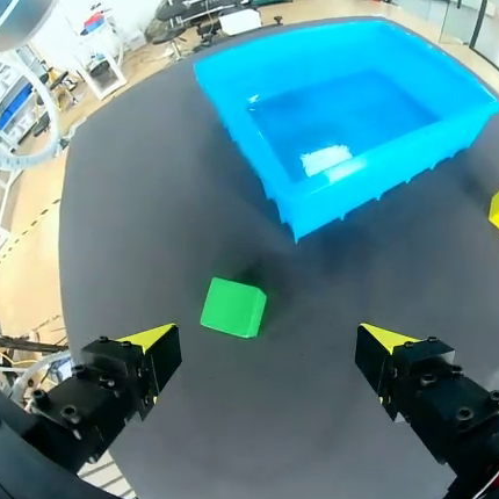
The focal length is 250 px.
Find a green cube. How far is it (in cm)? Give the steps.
Location: (232, 306)
Opposite edges: (227, 333), (240, 283)
Apparent size = √((240 - 227)² + (333 - 283)²) = 52 px
Physical size ≈ 2.9 cm
Distance from the camera = focal length × physical size / apparent size = 250 × 2.9 / 52 = 13.9 cm
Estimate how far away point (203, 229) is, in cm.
18.4
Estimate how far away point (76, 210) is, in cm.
22.1
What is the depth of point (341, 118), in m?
0.21
